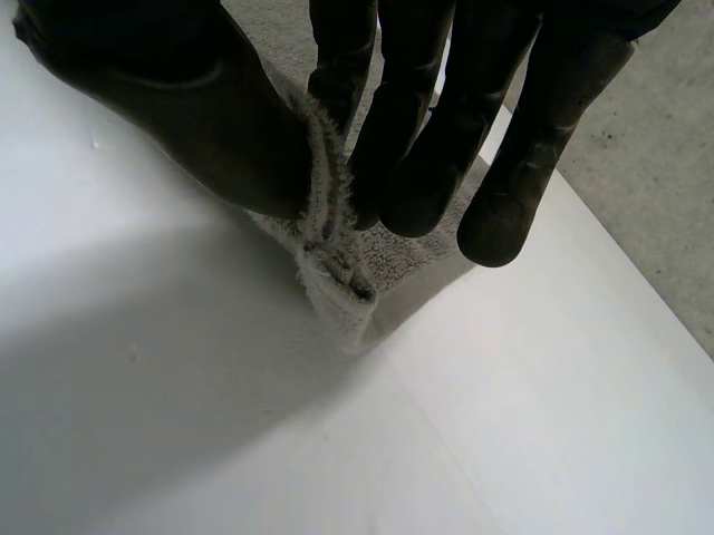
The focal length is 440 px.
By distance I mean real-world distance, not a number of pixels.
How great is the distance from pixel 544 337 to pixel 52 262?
28.8 cm

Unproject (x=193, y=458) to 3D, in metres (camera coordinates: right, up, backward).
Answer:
(-0.048, -0.058, -0.131)

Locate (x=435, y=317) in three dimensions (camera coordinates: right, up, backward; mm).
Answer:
(45, -29, -238)

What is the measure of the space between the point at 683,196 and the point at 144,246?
2.123 ft

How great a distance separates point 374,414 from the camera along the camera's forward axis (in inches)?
7.01

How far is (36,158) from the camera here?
15.5 centimetres

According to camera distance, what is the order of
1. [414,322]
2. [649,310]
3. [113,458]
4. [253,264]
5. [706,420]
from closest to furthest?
[113,458] < [253,264] < [414,322] < [706,420] < [649,310]

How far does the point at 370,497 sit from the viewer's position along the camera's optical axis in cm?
15.7

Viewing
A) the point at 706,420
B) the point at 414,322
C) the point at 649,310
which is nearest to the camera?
the point at 414,322

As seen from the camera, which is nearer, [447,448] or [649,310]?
[447,448]

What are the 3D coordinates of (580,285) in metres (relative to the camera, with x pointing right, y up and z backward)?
(0.212, -0.021, -0.408)

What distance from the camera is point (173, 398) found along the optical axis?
13.7cm

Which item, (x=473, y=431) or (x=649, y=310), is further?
(x=649, y=310)

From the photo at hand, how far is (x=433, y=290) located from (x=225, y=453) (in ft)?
0.473

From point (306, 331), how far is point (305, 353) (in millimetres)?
10

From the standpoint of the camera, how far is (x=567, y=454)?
24.6cm

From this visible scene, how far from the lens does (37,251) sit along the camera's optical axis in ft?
0.454

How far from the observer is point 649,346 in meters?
0.441

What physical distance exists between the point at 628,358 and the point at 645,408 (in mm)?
48

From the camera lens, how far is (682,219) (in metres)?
0.567

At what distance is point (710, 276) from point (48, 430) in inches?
27.69

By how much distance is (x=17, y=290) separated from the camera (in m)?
0.130

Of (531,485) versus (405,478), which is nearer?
(405,478)
